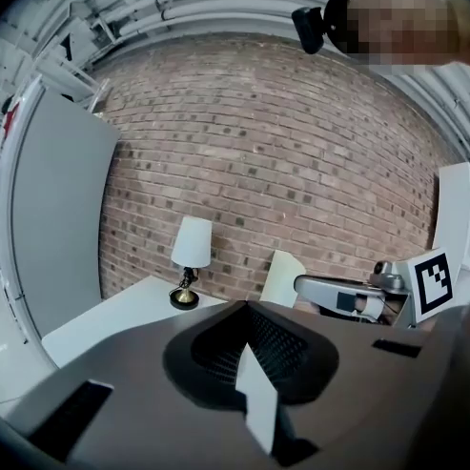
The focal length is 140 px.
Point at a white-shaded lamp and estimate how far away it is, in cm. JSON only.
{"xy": [191, 253], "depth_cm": 50.8}
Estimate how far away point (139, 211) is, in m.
0.68
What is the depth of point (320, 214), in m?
0.65
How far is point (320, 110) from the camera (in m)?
0.60
